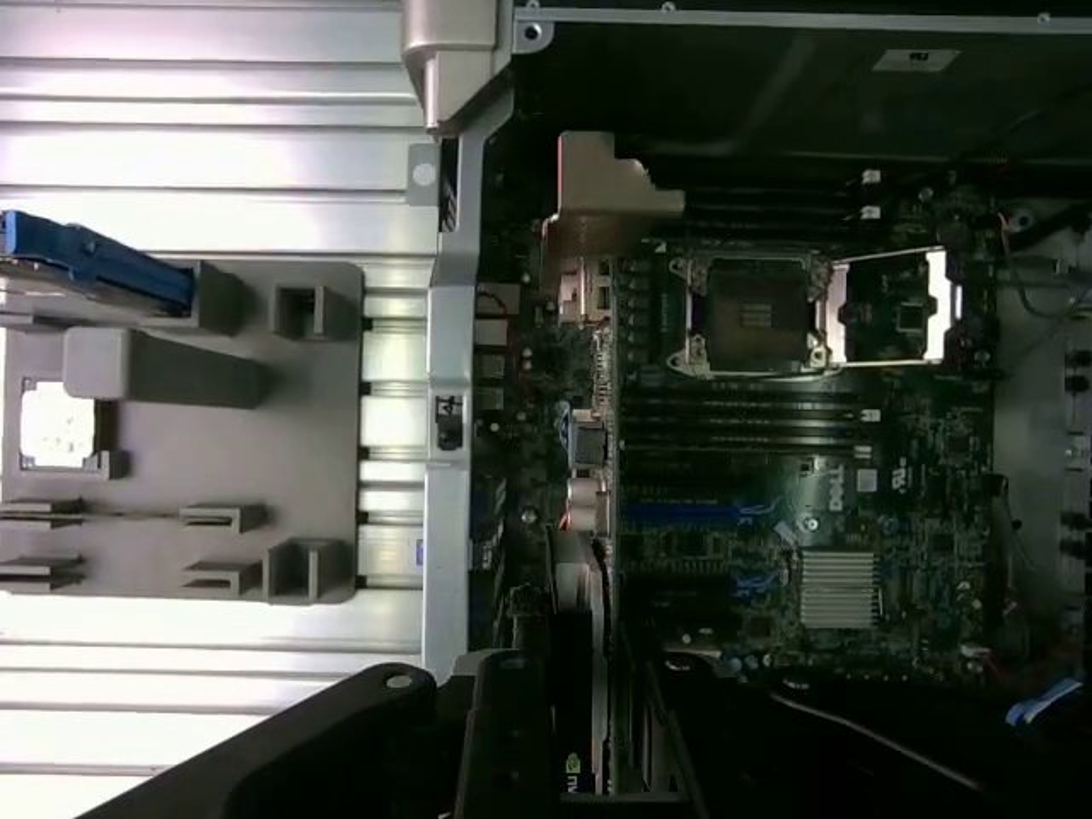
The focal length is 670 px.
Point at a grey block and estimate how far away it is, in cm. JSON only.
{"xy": [111, 362], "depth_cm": 26.5}
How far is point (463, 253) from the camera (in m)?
0.256
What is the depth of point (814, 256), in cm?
38.6
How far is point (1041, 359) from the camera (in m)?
0.399
